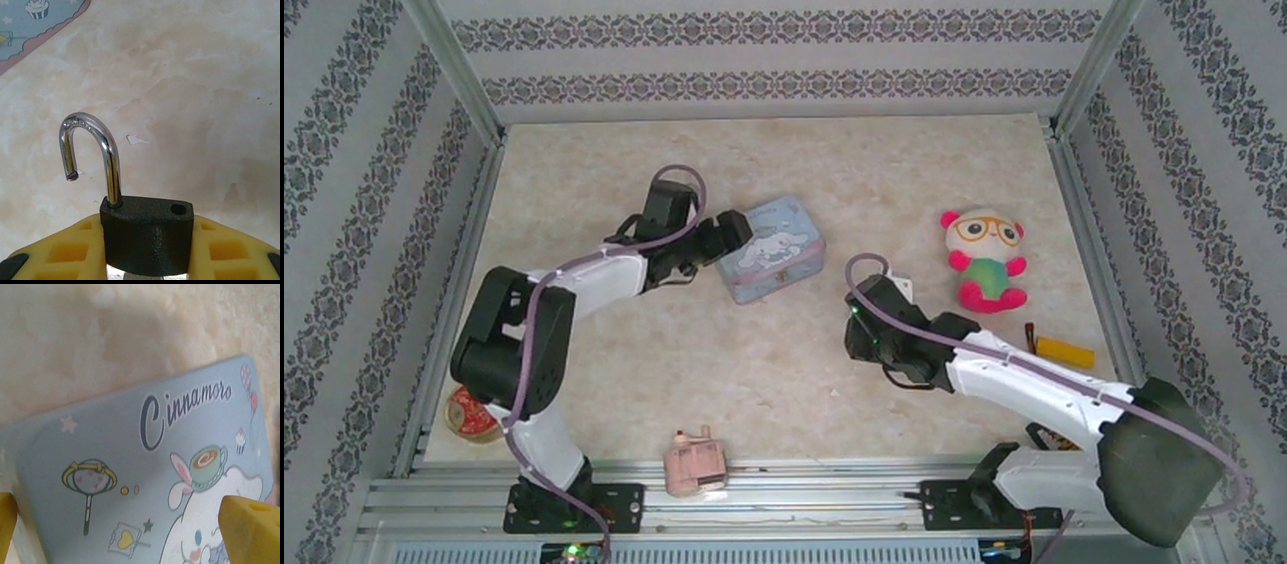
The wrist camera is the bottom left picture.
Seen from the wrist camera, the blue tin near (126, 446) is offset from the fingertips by 0.003 metres to the right.
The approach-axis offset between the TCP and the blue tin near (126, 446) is 0.010 metres.
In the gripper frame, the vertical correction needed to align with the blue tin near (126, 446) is 0.021 metres up.
